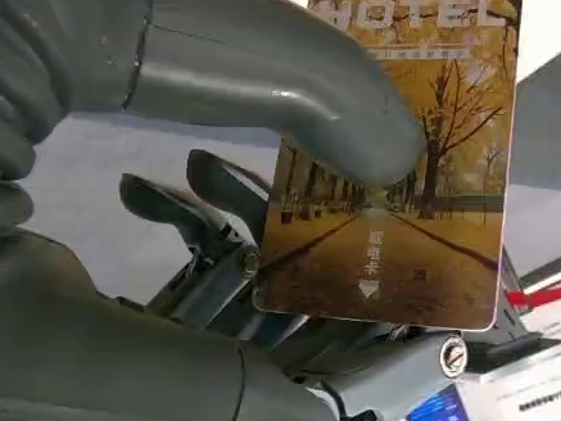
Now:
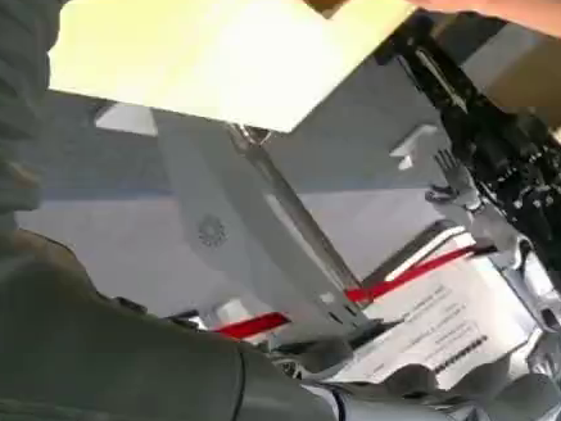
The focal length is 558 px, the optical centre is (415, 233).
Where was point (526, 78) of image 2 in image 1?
out of view
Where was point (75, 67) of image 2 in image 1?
out of view
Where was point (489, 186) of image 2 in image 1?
out of view
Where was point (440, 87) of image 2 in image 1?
out of view
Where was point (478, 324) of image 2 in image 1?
out of view
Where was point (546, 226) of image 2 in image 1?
out of view
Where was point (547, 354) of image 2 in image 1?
out of view
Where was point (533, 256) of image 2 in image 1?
out of view
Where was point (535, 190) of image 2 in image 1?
out of view
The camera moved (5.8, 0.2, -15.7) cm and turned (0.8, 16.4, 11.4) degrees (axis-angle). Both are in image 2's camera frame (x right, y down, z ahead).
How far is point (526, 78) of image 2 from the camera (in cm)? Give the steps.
Match in image 1: out of view, so can't triangulate
Depth by eye ~ 308.2 cm
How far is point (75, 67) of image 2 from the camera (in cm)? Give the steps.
Match in image 1: out of view, so can't triangulate
Depth by eye ~ 44.8 cm
